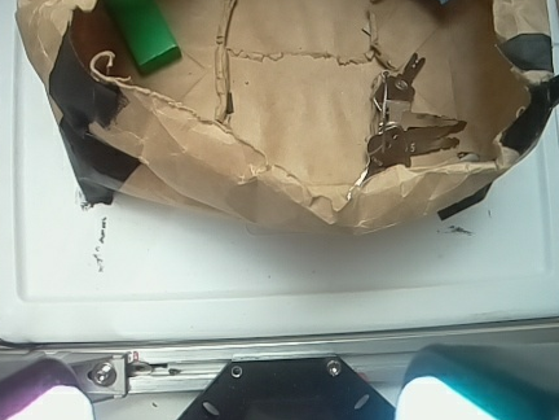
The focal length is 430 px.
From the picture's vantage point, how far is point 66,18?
169mm

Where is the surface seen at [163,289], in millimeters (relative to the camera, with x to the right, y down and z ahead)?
(-76, 53, 276)

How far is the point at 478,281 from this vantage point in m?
0.30

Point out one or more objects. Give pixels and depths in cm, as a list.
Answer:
- bag (44,8): 17.3 cm

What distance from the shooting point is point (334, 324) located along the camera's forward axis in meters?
0.28

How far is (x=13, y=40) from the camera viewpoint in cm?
28.7

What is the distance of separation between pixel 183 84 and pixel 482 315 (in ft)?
0.84

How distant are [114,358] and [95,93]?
0.568ft

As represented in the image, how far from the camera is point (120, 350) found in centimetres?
26.6

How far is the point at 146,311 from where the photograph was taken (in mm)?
272

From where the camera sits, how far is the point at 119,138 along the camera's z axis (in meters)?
0.18

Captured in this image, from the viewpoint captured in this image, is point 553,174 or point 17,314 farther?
point 553,174

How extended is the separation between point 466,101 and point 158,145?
0.22m

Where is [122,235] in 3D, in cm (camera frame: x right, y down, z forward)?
(-10.5, 1.6, 27.8)

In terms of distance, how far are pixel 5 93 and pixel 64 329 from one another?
17.1cm

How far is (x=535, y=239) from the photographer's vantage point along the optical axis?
1.000 feet

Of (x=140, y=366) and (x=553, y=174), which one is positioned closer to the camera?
(x=140, y=366)
